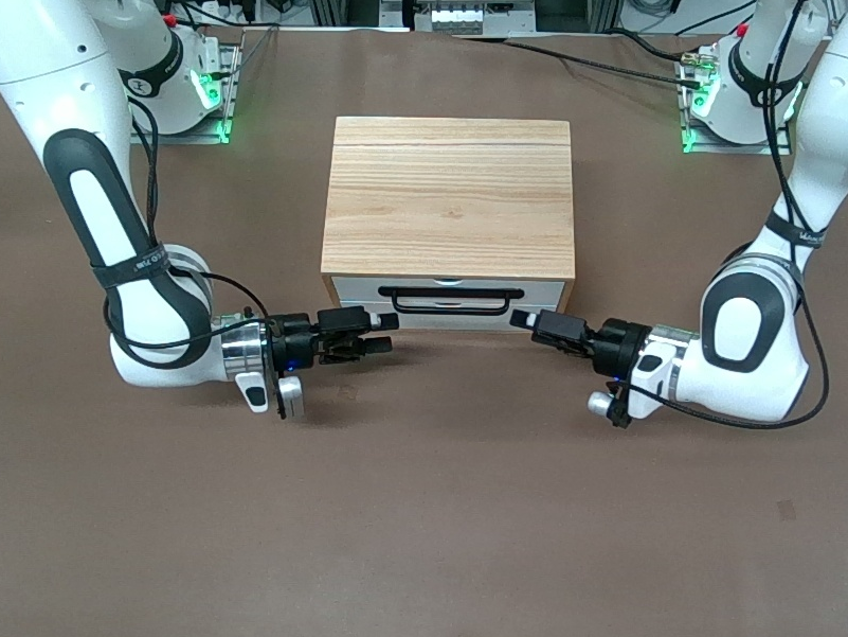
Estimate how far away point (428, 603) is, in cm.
100.5
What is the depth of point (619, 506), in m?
1.051
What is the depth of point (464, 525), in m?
1.042
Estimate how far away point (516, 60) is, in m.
1.304
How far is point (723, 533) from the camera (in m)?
1.034
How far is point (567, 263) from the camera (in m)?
0.941
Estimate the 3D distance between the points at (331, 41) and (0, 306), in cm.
76.8
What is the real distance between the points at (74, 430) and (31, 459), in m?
0.076
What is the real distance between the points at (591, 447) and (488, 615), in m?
0.298
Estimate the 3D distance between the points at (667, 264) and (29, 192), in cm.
113.4
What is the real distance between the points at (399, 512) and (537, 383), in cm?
30.0
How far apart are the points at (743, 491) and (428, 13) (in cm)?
185.0
